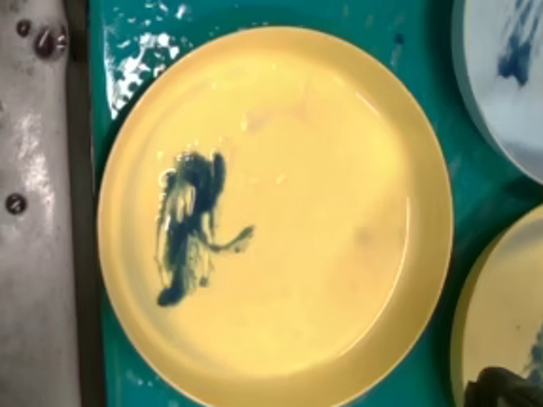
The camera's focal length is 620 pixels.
Input: Guess how far point (67, 2) is from the lens. (Unit: millimeters) A rough figure will do. Reply in plain English.
Output: It's about 255 mm away.
Input: Guess how far point (29, 14) is from the lens. (Unit: millimeters) A rough figure will do. Reply in plain English.
Output: It's about 254 mm away.
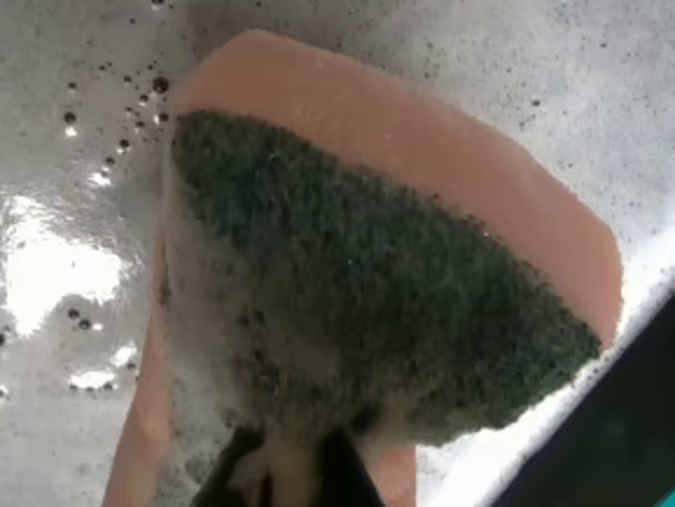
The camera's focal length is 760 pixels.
Input: Guess how far point (648, 360) is from the lens. (Unit: millimeters) A rough figure will do. Reply in plain English.
Output: It's about 176 mm away.
Input: Guess how far point (255, 344) is from the lens. (Unit: millimeters) A rough figure will do. Reply in plain English.
Output: It's about 91 mm away.
